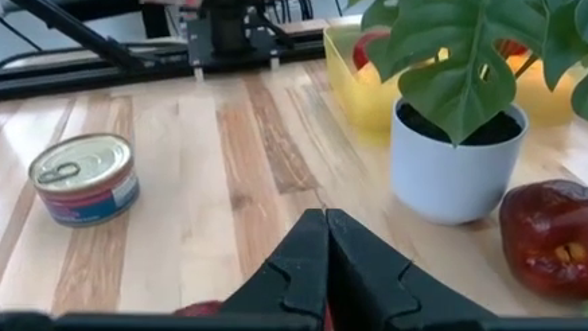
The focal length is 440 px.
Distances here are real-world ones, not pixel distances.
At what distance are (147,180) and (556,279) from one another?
13.26 inches

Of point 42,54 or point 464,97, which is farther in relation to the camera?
point 42,54

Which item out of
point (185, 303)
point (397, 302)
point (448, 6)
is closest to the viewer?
point (397, 302)

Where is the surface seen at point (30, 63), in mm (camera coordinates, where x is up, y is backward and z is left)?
(154, -643, 400)

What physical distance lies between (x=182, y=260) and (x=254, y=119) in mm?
216

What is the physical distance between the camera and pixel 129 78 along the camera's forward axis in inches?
23.30

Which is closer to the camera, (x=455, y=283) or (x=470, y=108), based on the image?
(x=470, y=108)

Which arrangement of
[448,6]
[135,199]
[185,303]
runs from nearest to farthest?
[448,6]
[185,303]
[135,199]

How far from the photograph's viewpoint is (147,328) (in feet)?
0.11

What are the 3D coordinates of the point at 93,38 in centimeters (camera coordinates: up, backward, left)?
(16.5, -55.3, 26.0)

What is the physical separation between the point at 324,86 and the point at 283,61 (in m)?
0.10

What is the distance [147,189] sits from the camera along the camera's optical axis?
15.89 inches

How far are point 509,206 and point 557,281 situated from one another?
5.3cm

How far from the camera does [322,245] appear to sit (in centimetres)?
8.3

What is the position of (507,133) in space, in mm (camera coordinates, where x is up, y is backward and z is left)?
(23, -313, -152)

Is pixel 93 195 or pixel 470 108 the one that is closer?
pixel 470 108

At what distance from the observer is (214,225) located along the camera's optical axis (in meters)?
0.36

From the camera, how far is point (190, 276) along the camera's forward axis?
31.9 cm

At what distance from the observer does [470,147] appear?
0.951 feet

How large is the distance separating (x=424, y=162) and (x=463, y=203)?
45mm

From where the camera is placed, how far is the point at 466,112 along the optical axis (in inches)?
8.88

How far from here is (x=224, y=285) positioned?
0.31 meters

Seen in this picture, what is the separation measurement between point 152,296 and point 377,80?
283 mm
